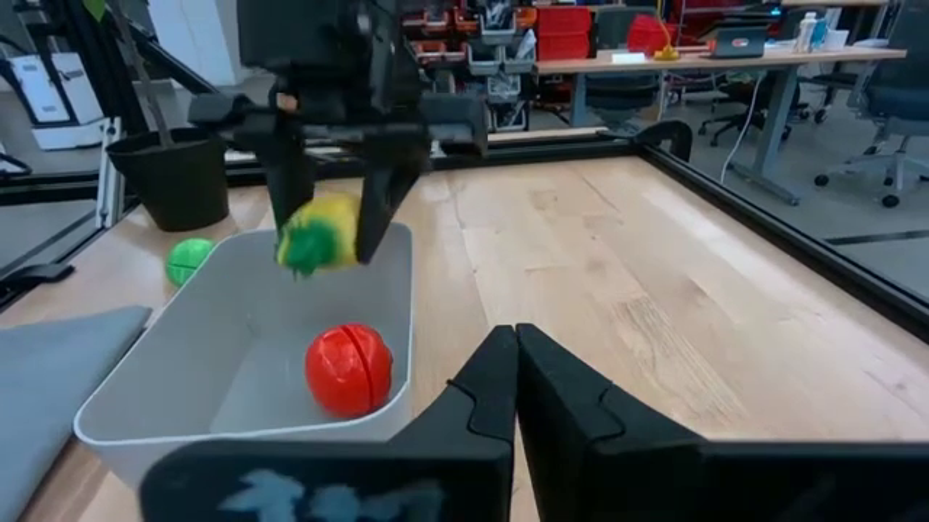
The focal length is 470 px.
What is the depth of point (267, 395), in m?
0.305
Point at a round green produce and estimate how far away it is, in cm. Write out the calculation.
Pixel: (192, 251)
Endpoints: (168, 276), (205, 239)
Apparent span = sqrt((205 - 168)**2 + (276 - 239)**2) = 52 px
True span ~ 4.3 cm
Distance from the camera = focal length * true span / apparent span = 470 * 4.3 / 52 = 38.9 cm
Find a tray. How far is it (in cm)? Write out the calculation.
Pixel: (205, 383)
Endpoints: (111, 374), (411, 319)
Apparent span = sqrt((411 - 111)**2 + (374 - 319)**2) = 305 px
True span ~ 18.9 cm
Distance from the camera = focal length * true span / apparent span = 470 * 18.9 / 305 = 29.1 cm
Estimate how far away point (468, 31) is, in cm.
222.9
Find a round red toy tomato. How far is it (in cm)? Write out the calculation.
Pixel: (350, 360)
Endpoints: (305, 371), (389, 371)
Apparent span = 389 - 305 = 84 px
True span ~ 4.8 cm
Distance from the camera = focal length * true span / apparent span = 470 * 4.8 / 84 = 26.9 cm
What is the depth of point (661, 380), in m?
0.303
